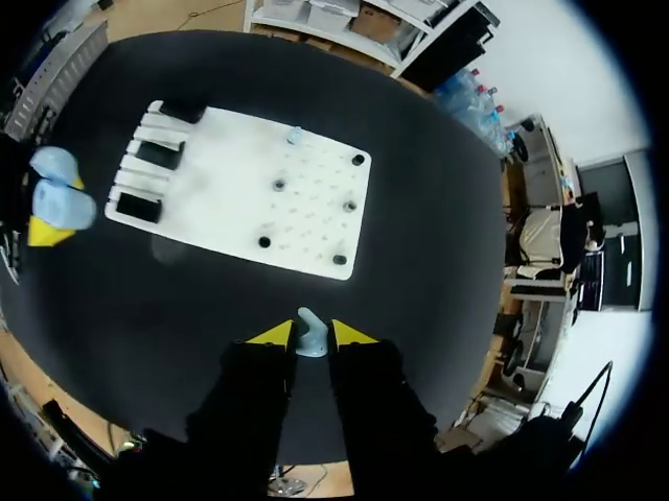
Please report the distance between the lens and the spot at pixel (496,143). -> Around 107 cm.
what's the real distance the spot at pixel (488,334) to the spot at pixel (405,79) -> Around 180 cm.
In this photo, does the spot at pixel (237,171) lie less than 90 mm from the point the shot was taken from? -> No.
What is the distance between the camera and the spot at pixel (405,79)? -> Around 130 cm.
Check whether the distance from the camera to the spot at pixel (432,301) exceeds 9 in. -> Yes.
